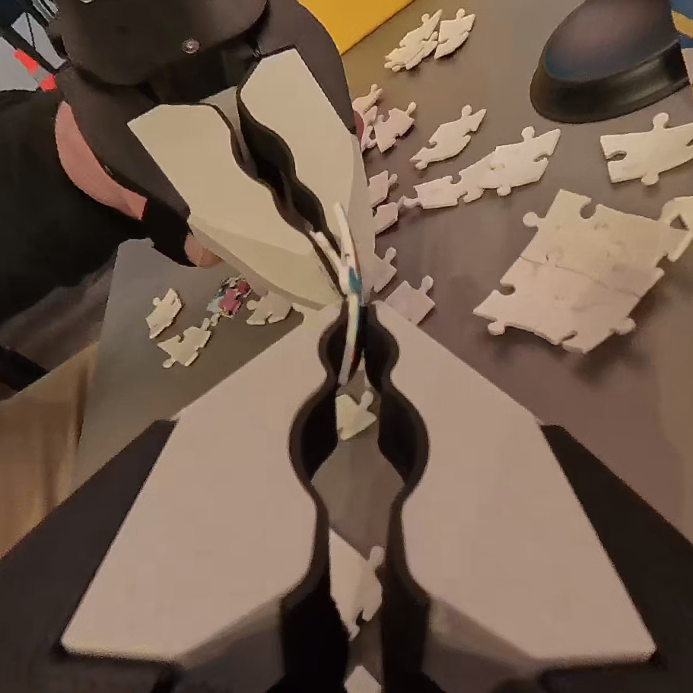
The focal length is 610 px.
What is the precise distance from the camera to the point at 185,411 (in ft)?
0.319

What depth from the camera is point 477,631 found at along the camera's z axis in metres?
0.065

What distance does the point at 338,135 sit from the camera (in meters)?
0.204

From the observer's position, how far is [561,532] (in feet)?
0.250

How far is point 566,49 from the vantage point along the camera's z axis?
27.4 centimetres

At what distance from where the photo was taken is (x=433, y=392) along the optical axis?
0.102 meters

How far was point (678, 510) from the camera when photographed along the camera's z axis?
14.9 cm
